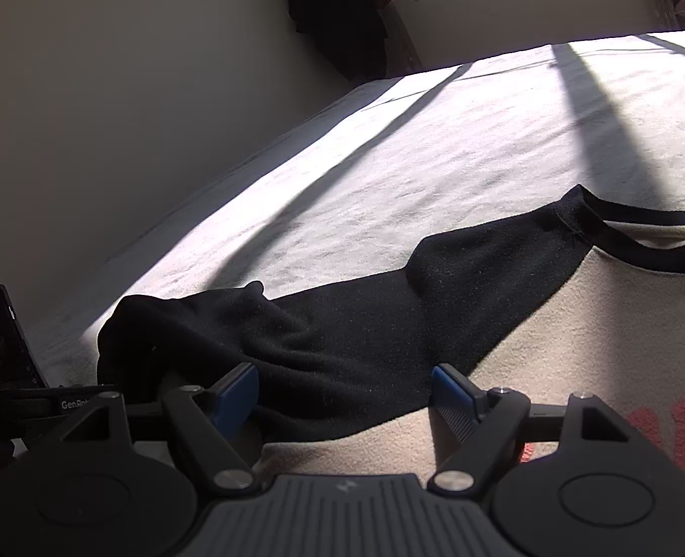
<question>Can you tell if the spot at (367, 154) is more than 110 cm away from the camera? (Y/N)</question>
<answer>N</answer>
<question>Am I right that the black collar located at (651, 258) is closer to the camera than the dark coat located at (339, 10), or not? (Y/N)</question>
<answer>Y</answer>
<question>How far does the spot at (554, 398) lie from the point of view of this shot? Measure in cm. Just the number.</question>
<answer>11.9</answer>
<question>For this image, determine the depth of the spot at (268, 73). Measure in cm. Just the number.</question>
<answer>184.8</answer>
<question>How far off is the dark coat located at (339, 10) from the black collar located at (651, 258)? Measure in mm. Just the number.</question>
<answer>2284</answer>
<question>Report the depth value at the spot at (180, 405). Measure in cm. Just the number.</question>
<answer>8.6</answer>
